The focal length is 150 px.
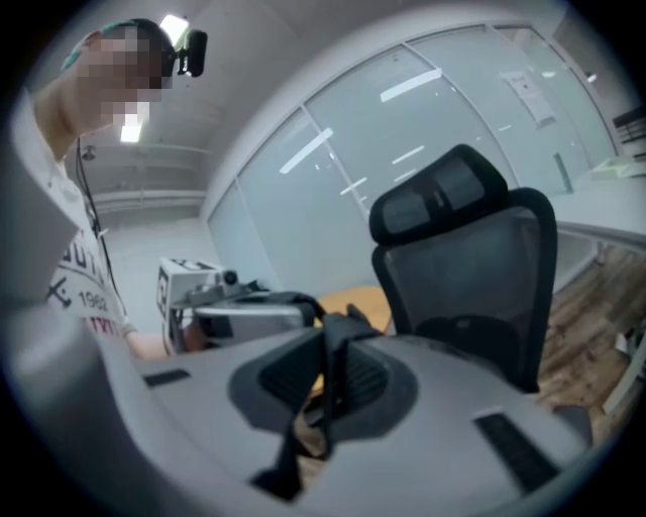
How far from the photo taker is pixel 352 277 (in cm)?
112.7

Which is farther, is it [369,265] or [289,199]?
[289,199]

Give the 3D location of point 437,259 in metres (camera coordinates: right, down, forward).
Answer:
(0.311, 0.010, 0.367)

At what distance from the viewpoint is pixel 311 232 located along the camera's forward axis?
1217mm

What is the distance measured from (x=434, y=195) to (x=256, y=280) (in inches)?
69.21

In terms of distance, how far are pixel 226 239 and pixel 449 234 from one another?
223.0 centimetres

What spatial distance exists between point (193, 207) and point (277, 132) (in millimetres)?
2011

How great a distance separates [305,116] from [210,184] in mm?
1746

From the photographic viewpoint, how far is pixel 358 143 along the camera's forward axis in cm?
92.3

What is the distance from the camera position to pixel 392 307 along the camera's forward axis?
0.484 meters

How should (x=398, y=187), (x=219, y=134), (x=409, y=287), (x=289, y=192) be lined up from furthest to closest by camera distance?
(x=219, y=134) → (x=289, y=192) → (x=409, y=287) → (x=398, y=187)

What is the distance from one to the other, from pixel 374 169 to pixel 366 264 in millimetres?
657

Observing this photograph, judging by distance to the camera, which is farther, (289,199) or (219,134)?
(219,134)

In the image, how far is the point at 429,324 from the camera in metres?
0.370

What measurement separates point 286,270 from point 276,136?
4.241 feet

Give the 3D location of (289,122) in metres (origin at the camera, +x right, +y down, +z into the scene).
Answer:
(-0.329, -1.218, 1.118)

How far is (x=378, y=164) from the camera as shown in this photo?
902mm

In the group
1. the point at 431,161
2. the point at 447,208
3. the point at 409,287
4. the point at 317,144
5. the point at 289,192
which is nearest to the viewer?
the point at 447,208

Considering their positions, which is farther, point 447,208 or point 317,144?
point 317,144

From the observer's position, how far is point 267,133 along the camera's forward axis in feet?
4.013

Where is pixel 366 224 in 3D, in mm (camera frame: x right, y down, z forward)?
(286, -212, 1013)

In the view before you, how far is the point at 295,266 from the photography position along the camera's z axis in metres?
1.352

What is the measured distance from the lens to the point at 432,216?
0.336 meters
